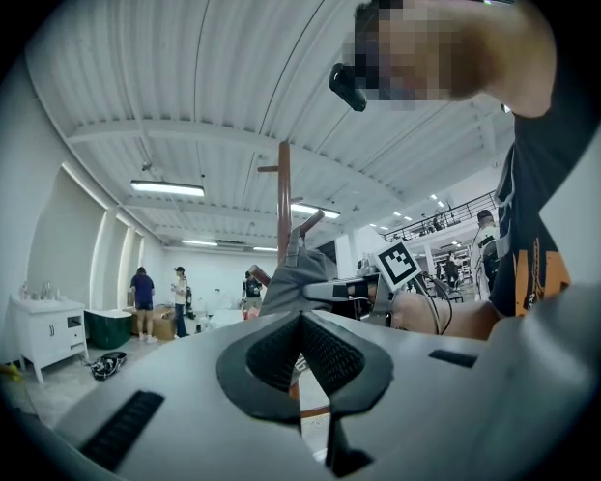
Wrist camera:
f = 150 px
Input: Who's farther from the camera here, the spot at pixel column 198, row 150 or the cap @ column 291, row 277?
Output: the spot at pixel column 198, row 150
Input: Compare the depth of the spot at pixel column 370, row 167 and the spot at pixel column 188, row 196; which is closer to the camera?
Output: the spot at pixel column 370, row 167
Input: For this image, is the camera closer to the spot at pixel column 380, row 203 or not, when compared with the spot at pixel column 378, row 190?
Output: nope
Input: hey which is further back, the spot at pixel column 181, row 286 or the spot at pixel column 269, row 124
Output: the spot at pixel column 181, row 286
Input: Taking depth into account, what's the distance between the cap @ column 291, row 277 and the spot at pixel column 188, row 196?
Output: 3.25 m
Input: How far does the spot at pixel column 370, row 167 sit from the spot at pixel column 380, row 203?
Output: 1.31 m
Input: Compute the norm of the vector from the spot at pixel column 181, row 286 to the spot at pixel column 269, row 124.
Output: 3.62 m
